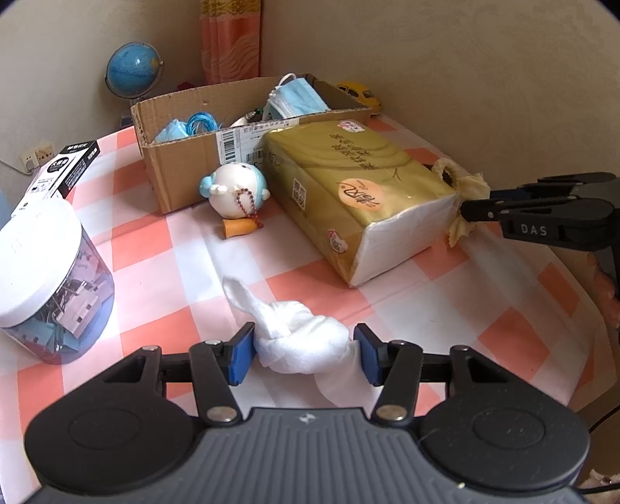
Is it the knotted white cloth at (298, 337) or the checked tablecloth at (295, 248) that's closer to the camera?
The knotted white cloth

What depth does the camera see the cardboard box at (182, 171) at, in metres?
Around 0.209 m

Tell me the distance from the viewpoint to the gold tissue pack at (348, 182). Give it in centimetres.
Around 17.8 cm

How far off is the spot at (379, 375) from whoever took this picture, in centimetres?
Around 10.0 cm

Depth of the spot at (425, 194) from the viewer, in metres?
Around 0.181 m

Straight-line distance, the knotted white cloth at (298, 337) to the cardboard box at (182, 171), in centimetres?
Around 16.5 cm

